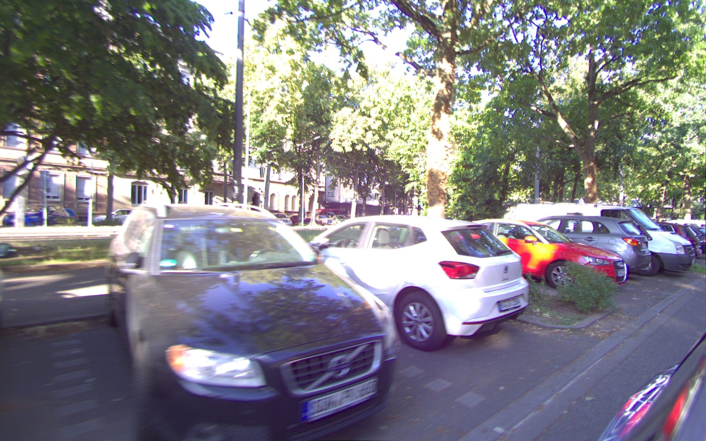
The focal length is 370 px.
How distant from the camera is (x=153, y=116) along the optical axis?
6663 millimetres

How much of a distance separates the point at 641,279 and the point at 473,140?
70.4 feet

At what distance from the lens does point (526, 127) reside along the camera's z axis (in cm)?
2037

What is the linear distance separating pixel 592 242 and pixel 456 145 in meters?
21.9

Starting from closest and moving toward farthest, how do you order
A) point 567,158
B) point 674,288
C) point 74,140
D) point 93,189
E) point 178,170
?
point 674,288 < point 74,140 < point 178,170 < point 567,158 < point 93,189

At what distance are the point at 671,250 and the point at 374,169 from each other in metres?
35.2

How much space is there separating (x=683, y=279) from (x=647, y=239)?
1747 mm

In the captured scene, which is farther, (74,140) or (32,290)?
(74,140)

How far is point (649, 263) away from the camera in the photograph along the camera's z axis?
32.5 feet

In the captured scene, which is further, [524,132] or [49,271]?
[524,132]

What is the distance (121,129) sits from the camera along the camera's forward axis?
9.74 m

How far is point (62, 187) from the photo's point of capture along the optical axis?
29897 millimetres

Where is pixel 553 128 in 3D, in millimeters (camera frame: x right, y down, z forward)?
(9827, -4047, 17500)

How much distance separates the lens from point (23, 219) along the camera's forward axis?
17769mm

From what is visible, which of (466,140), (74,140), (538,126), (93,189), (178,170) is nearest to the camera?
(74,140)

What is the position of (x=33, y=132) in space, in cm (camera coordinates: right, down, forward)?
(-716, -184, 830)

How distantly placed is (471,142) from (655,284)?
21.2m

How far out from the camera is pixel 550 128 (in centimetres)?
1750

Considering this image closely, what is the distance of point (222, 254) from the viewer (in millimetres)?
3121

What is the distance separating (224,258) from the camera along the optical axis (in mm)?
3193

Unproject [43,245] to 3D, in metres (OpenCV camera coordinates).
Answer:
(-8.07, 0.74, 9.67)

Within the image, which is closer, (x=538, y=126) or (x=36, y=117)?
(x=36, y=117)

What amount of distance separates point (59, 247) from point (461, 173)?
80.9 feet
